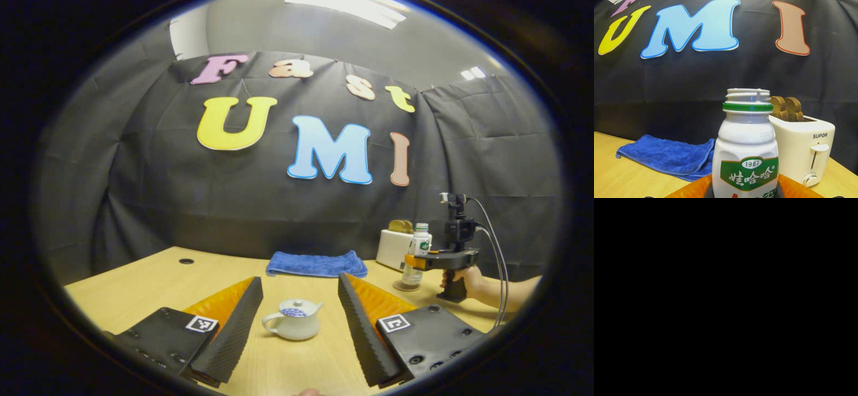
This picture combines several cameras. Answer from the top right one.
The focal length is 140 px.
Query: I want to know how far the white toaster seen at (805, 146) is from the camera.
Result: Roughly 16.8 cm.
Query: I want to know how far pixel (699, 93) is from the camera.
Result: Roughly 40.1 cm.
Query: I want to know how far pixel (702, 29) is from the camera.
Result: Roughly 38.5 cm.
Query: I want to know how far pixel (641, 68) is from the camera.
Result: Roughly 39.7 cm.
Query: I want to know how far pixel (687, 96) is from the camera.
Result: Roughly 40.2 cm.
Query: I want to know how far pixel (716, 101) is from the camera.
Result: Roughly 40.2 cm.
